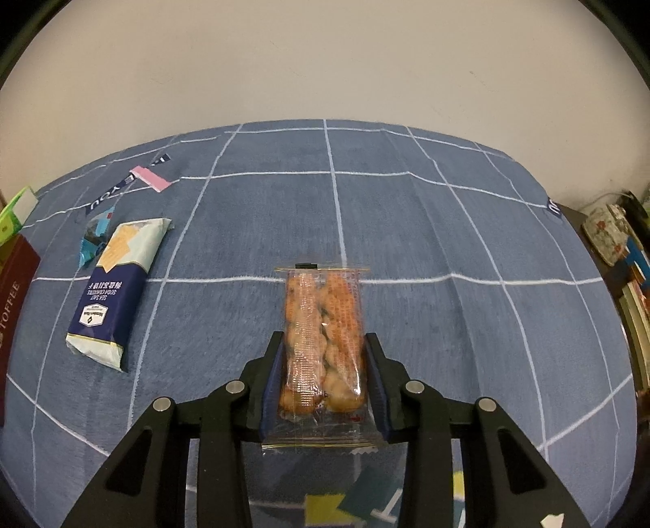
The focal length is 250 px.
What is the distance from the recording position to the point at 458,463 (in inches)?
3.41

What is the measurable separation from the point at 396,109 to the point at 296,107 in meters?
0.151

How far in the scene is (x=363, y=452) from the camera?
0.092 meters

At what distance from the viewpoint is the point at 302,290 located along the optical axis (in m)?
0.123

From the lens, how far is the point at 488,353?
4.92 inches

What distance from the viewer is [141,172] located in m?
0.249

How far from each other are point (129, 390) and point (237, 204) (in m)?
0.165

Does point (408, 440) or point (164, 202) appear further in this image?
point (164, 202)

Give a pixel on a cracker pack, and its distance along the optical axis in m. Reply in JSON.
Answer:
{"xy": [116, 286], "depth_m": 0.127}

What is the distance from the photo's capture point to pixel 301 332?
109mm

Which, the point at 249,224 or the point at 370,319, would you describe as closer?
the point at 370,319

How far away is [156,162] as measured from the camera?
260 mm

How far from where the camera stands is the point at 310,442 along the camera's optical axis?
8.5cm

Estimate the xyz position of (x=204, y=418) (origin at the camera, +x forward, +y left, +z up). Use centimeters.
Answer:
(6.0, 3.5, -4.2)

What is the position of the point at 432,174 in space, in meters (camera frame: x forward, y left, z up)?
(0.241, -0.119, 0.112)

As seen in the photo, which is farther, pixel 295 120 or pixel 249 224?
pixel 295 120

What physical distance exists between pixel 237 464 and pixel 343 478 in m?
0.069

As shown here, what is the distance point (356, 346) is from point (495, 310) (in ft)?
0.365

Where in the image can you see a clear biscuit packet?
(323, 325)
